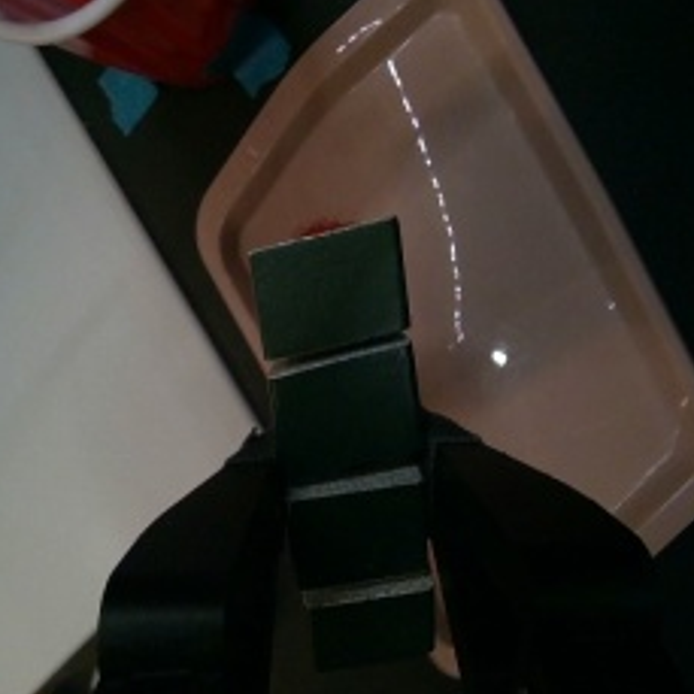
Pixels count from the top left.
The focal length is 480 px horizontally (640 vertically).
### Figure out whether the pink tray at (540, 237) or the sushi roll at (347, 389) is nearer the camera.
sushi roll

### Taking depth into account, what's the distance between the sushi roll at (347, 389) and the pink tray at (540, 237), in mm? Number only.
156

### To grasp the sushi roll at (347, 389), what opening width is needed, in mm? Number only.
33

